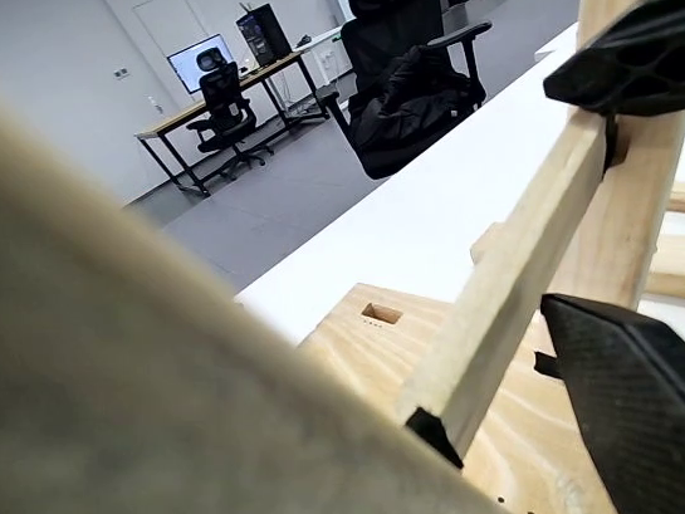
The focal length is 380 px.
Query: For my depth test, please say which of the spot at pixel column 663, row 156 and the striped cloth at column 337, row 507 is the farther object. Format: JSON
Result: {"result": null}
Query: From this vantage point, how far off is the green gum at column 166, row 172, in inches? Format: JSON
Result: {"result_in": null}
